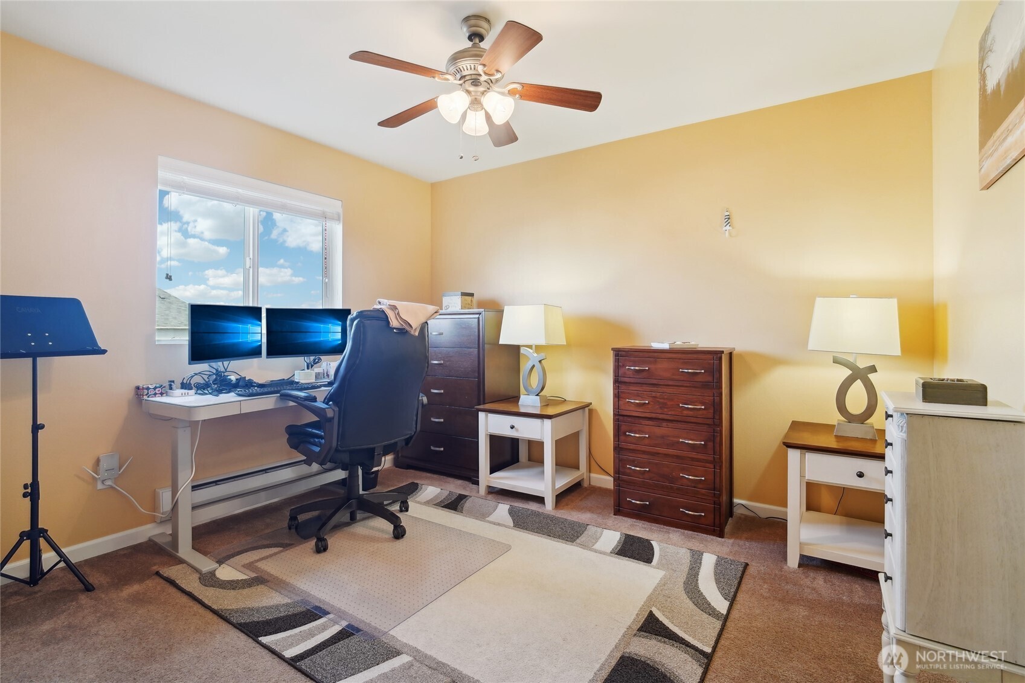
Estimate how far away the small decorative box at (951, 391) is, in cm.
133.5
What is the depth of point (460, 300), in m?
3.587
